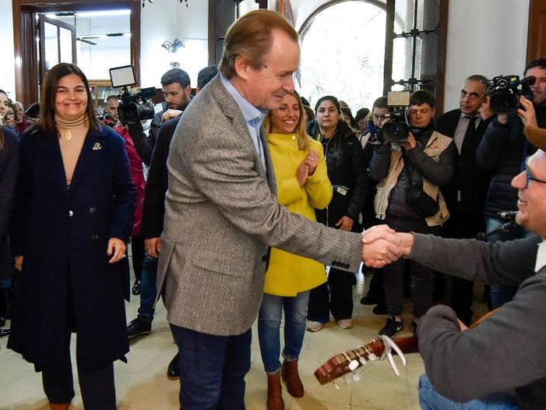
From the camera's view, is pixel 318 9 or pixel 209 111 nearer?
pixel 209 111

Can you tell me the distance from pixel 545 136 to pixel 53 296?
5.47ft

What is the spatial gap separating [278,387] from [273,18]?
5.14ft

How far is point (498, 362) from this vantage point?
3.53 feet

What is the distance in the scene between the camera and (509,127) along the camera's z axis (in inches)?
114

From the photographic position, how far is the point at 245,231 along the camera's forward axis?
4.68ft

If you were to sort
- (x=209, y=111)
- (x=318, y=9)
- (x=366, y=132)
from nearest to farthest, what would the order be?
1. (x=209, y=111)
2. (x=366, y=132)
3. (x=318, y=9)

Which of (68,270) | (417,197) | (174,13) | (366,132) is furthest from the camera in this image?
(174,13)

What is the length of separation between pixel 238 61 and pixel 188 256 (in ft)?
1.77

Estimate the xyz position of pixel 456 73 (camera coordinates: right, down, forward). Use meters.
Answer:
(1.68, -1.22, 5.06)

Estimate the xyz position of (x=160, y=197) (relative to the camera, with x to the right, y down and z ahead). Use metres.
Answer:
(-0.44, -0.03, 2.11)

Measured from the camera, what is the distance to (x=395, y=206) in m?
3.18

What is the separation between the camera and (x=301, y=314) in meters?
2.39

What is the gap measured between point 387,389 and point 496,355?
1620 mm

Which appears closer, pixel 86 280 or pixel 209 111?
pixel 209 111

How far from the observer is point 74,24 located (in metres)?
7.19

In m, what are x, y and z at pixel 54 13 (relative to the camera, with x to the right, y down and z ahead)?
(-2.57, -2.24, 6.20)

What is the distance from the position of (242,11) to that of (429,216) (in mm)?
3461

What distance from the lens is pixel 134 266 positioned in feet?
12.1

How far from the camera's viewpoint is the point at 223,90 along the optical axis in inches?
56.7

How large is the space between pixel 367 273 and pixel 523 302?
3.21m

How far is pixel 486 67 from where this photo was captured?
5003 millimetres

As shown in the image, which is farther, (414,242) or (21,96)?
(21,96)
